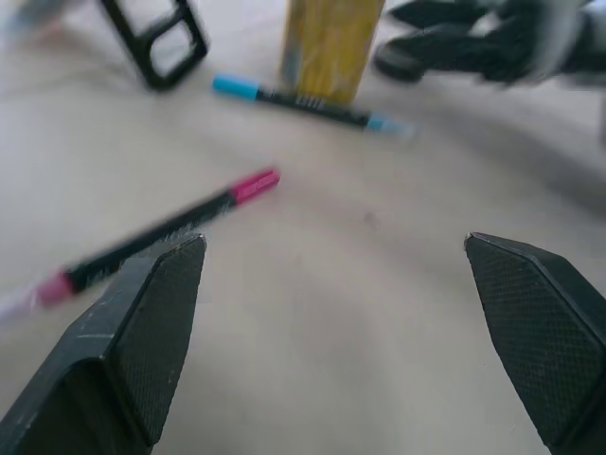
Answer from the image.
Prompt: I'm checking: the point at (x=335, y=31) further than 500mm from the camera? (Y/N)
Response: N.

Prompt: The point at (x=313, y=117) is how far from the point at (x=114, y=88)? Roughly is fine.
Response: 136mm.

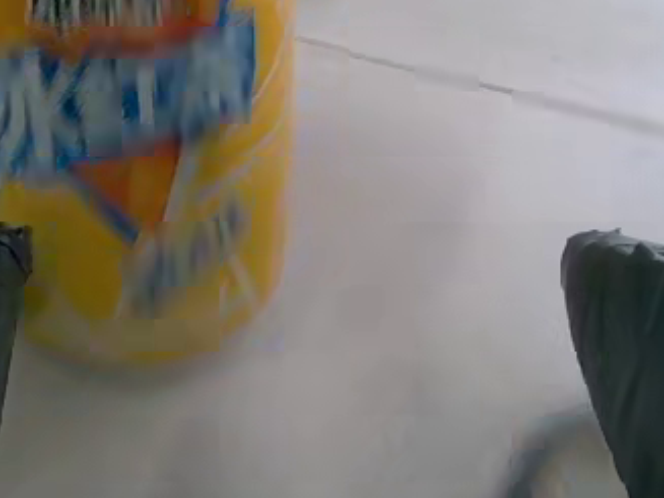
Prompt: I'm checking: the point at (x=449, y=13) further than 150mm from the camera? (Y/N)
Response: Y.

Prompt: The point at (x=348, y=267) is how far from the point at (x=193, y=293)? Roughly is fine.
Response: 40mm.

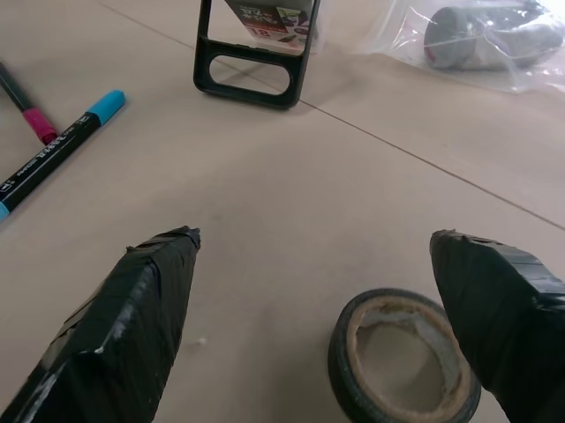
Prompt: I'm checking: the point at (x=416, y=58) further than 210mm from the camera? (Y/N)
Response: Y.

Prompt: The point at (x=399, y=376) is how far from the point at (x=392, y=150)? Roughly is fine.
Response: 141mm.

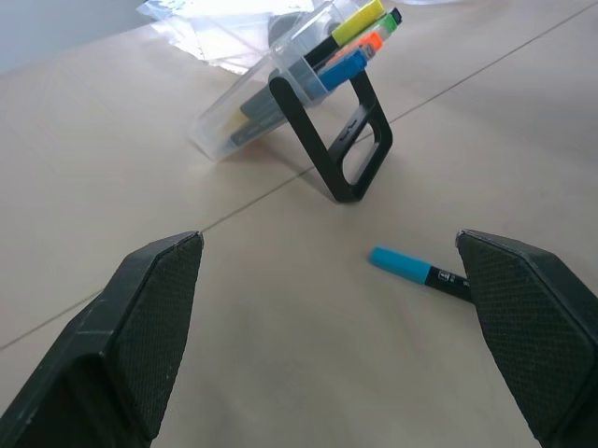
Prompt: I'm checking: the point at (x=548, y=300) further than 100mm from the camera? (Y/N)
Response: N.

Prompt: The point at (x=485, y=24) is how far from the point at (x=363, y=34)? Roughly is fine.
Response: 295mm.

